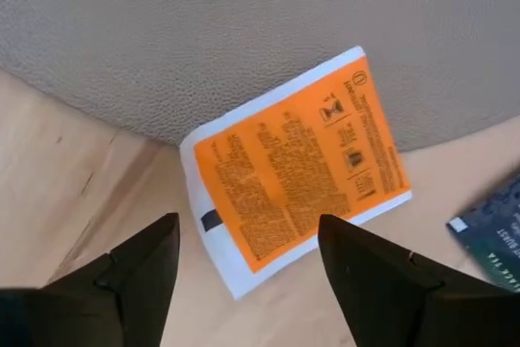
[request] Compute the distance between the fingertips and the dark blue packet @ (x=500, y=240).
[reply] Approximately 4 inches.
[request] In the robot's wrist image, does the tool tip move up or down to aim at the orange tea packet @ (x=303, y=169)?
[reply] Up.
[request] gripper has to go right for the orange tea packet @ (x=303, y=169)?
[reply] Yes.
